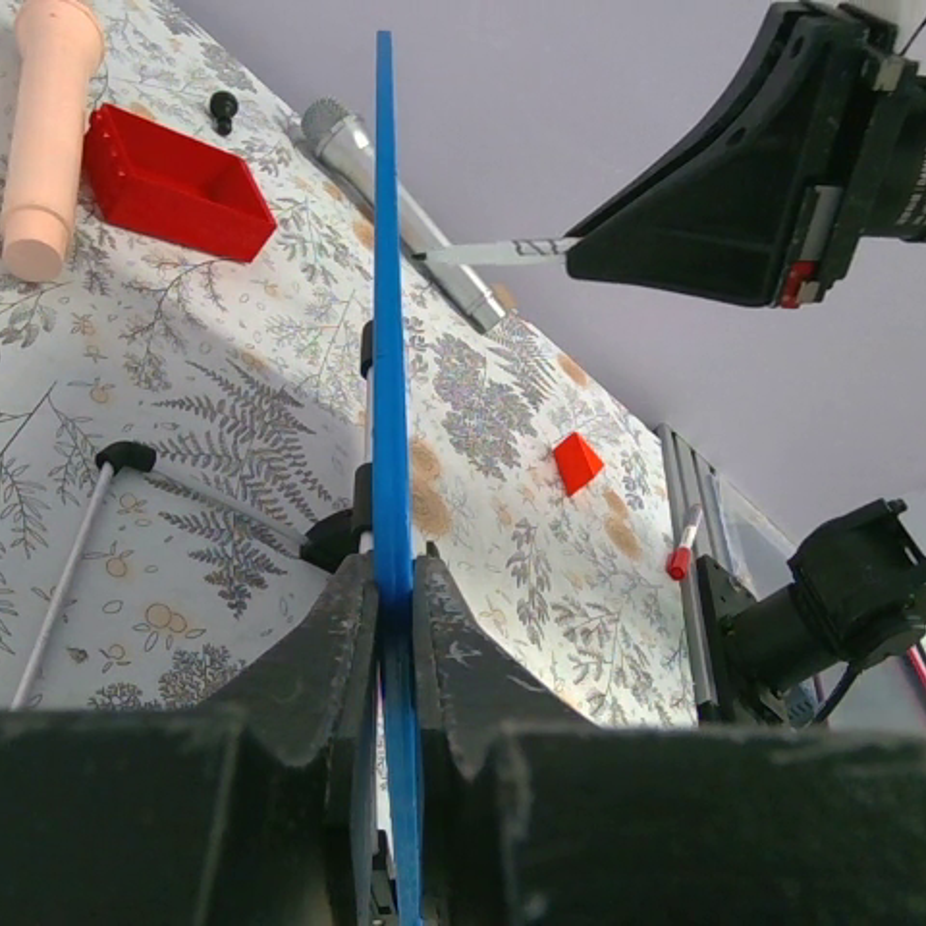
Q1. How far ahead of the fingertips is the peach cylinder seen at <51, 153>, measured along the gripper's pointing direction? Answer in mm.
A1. The peach cylinder seen at <51, 153> is 290 mm ahead.

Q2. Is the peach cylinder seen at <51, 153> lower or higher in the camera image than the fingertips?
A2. The peach cylinder seen at <51, 153> is higher in the camera image.

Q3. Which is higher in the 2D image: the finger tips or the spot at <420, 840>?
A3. In the 2D image, the finger tips appear higher than the spot at <420, 840>.

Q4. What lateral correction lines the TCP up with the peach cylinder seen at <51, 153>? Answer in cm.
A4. Around 16.8 cm left.

